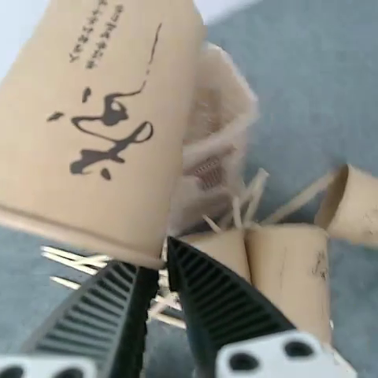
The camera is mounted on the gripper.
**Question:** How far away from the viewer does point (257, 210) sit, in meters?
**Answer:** The depth is 0.349 m.

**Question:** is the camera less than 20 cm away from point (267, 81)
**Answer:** no

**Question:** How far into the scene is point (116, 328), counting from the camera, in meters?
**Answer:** Looks like 0.085 m.

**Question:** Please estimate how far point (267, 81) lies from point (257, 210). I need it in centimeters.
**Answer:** Best guess: 14.9 cm.

